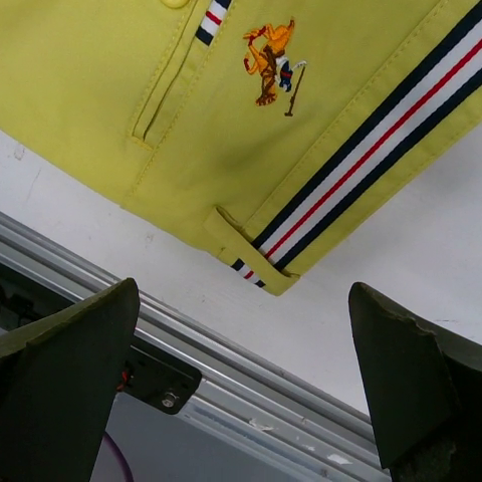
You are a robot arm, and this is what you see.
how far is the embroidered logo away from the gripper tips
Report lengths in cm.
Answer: about 8.7 cm
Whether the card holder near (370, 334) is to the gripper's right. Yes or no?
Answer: not found
